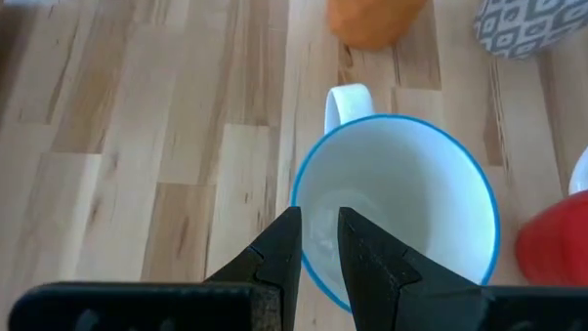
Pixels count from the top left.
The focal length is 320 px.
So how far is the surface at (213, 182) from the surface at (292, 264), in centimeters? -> Straight line: 17.5 cm.
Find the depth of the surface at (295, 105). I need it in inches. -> Maybe 10.0 in.
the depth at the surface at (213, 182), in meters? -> I'd say 0.233 m.
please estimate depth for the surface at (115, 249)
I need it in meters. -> The surface at (115, 249) sits about 0.216 m away.
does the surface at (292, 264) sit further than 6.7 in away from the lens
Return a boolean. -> False
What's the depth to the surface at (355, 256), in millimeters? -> 84 mm from the camera.
